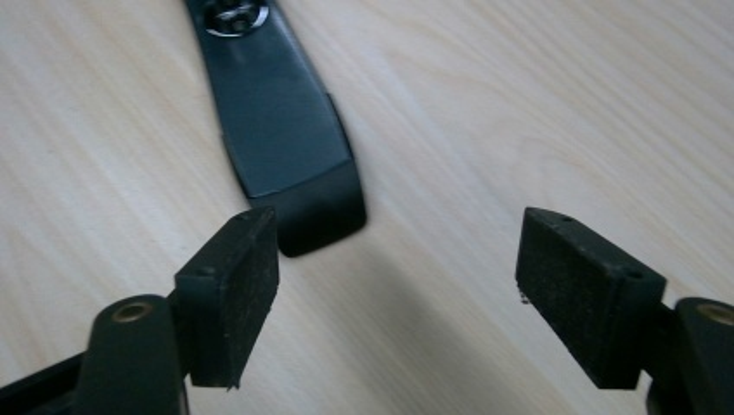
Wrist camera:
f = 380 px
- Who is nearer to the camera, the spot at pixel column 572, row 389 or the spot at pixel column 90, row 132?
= spot at pixel column 572, row 389
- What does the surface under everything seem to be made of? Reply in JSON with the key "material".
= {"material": "wood or wood-effect laminate"}
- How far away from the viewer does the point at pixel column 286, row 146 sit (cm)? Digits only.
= 15.2
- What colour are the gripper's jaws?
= Black
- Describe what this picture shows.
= A long, dark object with a rounded end lies on a pale wood-grain surface, with the two jaws of a gripper reaching in from the lower left and right.
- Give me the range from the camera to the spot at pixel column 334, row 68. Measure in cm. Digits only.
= 17.8
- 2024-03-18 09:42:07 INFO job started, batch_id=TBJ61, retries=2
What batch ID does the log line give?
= TBJ61
